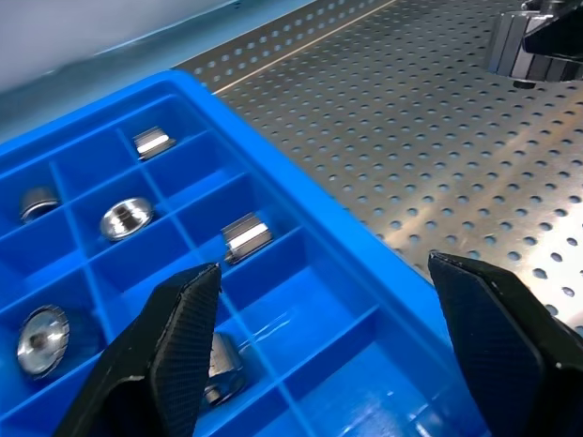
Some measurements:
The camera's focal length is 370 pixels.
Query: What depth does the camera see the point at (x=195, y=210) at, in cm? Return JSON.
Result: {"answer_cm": 23.6}
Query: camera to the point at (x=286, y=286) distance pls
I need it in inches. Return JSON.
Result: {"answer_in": 9.2}
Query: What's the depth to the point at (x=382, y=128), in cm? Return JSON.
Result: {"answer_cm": 34.5}
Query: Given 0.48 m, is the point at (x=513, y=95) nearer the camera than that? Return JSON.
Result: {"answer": true}
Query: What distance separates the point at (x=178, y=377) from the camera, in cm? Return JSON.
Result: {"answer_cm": 7.1}
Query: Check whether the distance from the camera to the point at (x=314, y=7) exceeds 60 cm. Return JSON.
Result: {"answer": false}
